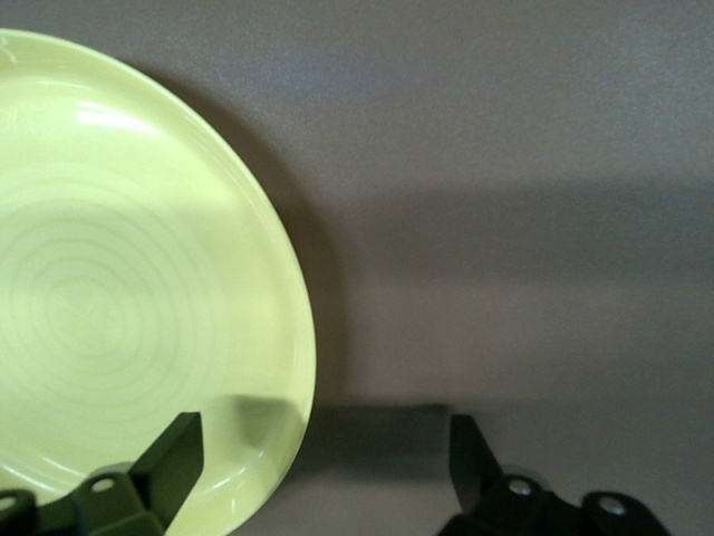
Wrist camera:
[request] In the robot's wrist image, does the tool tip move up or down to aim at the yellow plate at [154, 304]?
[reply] Go up to aim at the yellow plate.
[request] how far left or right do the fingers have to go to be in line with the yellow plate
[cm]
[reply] Close to 6.2 cm to the left.
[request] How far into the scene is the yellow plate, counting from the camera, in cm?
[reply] The yellow plate sits about 15.1 cm away.
